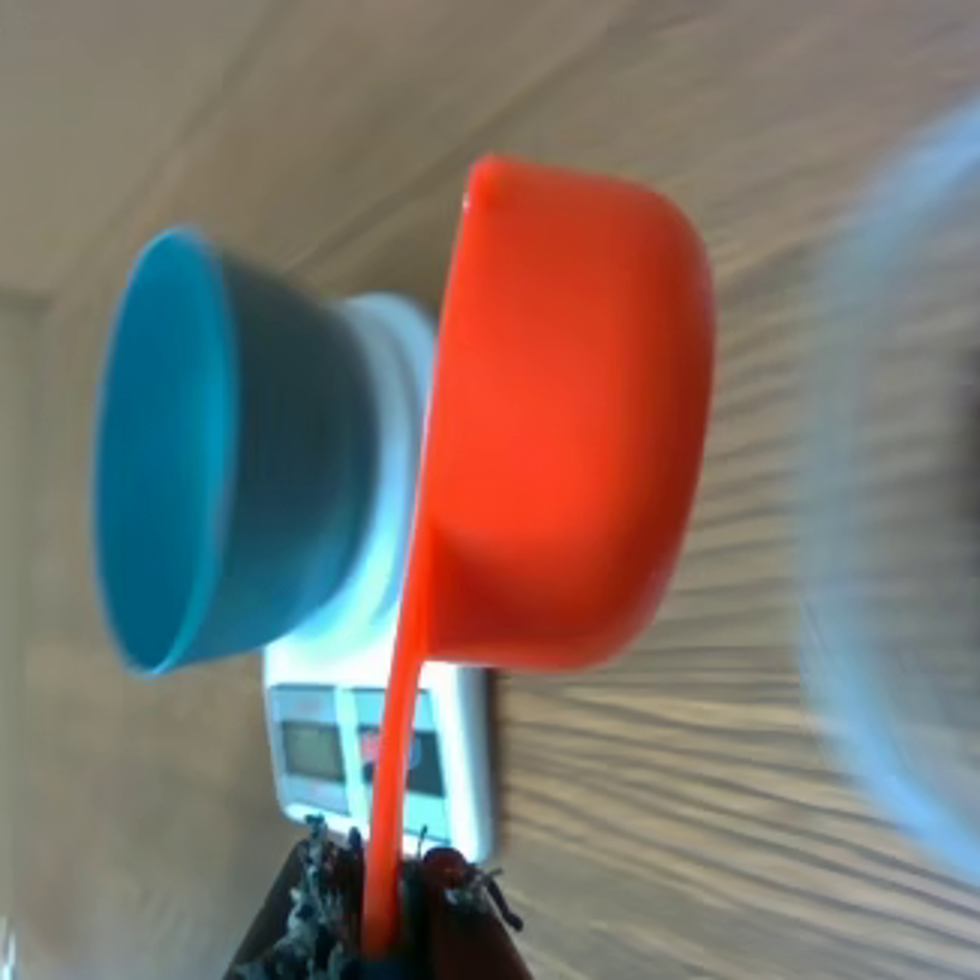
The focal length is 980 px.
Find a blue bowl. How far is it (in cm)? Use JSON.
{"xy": [238, 422], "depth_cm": 29.9}
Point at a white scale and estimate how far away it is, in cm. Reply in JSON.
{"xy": [326, 662], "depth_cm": 41.1}
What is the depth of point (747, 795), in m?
0.255
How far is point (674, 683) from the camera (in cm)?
27.8
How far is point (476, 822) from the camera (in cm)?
33.5
